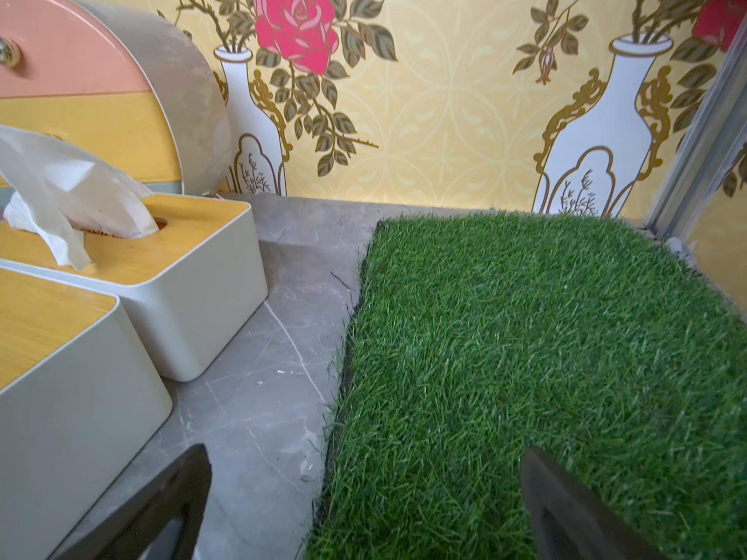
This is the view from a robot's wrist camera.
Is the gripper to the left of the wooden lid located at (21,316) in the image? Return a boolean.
false
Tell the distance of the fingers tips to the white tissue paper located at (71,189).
0.238 metres
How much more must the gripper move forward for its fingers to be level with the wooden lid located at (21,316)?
0.091 metres
